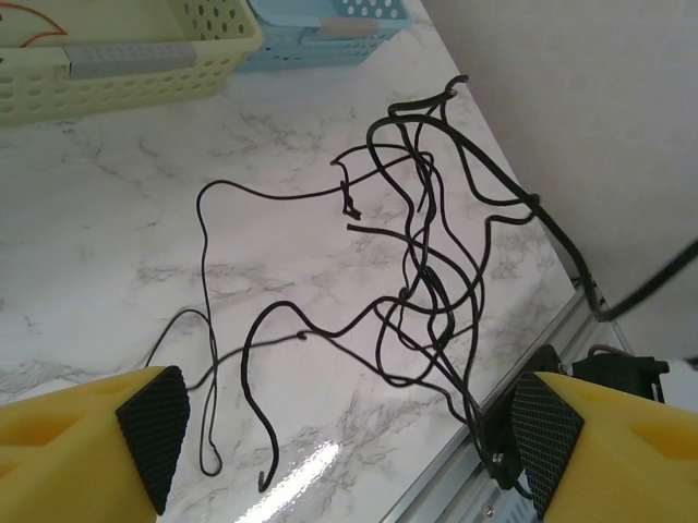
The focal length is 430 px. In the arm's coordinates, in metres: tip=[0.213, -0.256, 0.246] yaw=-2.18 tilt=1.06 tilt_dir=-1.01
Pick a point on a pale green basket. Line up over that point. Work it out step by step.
Pale green basket: pixel (129, 53)
Where the gripper would land: (143, 428)
Offset right in the picture: about -0.067 m
Offset up in the picture: about 0.208 m
Picture right, in the arm's axes = (cos(yaw), sin(yaw)) = (cos(-2.18), sin(-2.18)) = (-0.572, -0.820)
Picture up, in the arm's axes = (-sin(yaw), cos(yaw)) = (0.820, -0.572)
Move = offset right * picture right + offset up * picture up = -0.067 * (-0.572, -0.820) + 0.208 * (0.820, -0.572) = (0.209, -0.064) m
New position = tip + move = (0.213, -0.256) + (0.209, -0.064) = (0.422, -0.320) m
Length of the move = sqrt(0.209^2 + (-0.064)^2) = 0.219 m
Lined up before the move (within 0.02 m)? 0.219 >= 0.02, so no
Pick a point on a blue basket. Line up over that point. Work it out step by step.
Blue basket: pixel (309, 33)
Where the gripper would land: (143, 428)
Offset right in the picture: about 0.059 m
Offset up in the picture: about 0.334 m
Picture right, in the arm's axes = (cos(yaw), sin(yaw)) = (cos(-2.18), sin(-2.18)) = (-0.572, -0.820)
Picture up, in the arm's axes = (-sin(yaw), cos(yaw)) = (0.820, -0.572)
Move = offset right * picture right + offset up * picture up = 0.059 * (-0.572, -0.820) + 0.334 * (0.820, -0.572) = (0.240, -0.239) m
New position = tip + move = (0.213, -0.256) + (0.240, -0.239) = (0.453, -0.495) m
Length of the move = sqrt(0.240^2 + (-0.239)^2) = 0.339 m
Lined up before the move (within 0.02 m)? 0.339 >= 0.02, so no
